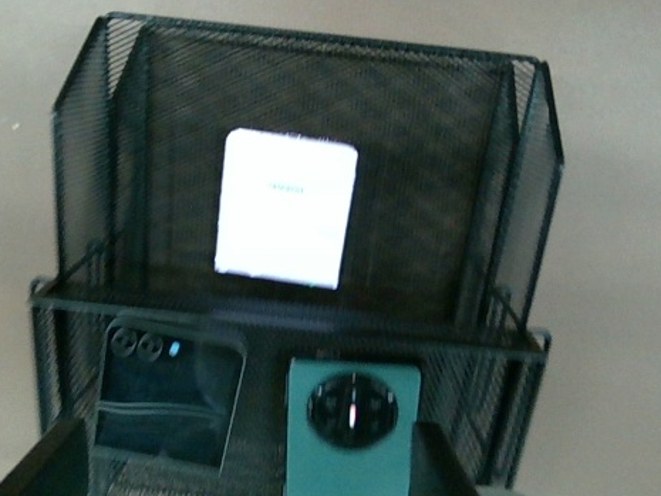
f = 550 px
Is it the lilac phone near (285, 209) or the dark-green phone near (351, 482) that's farther from the camera?
a. the lilac phone b. the dark-green phone
Answer: a
Estimate depth: the black phone near (171, 390).
a. 29.0cm b. 16.5cm c. 51.0cm
Answer: a
Tell me the distance between pixel (610, 104) and the lilac phone near (285, 209).
a. 84.3cm b. 161.1cm c. 23.1cm d. 44.1cm
Answer: c
For this image, is pixel (174, 67) less than 23cm away from the camera?
a. Yes b. No
Answer: b
Which has the lower depth value, pixel (176, 270) or pixel (538, 472)?
a. pixel (538, 472) b. pixel (176, 270)
Answer: b
For my depth test, please say which of pixel (610, 104) and pixel (303, 462) is the farther object.
a. pixel (610, 104) b. pixel (303, 462)
Answer: a
Between pixel (176, 270) and the black phone near (171, 390), what's the distance?
a. 13.6cm b. 7.7cm
Answer: a
Camera distance of pixel (398, 482)?
a. 30.4cm b. 52.6cm
Answer: a
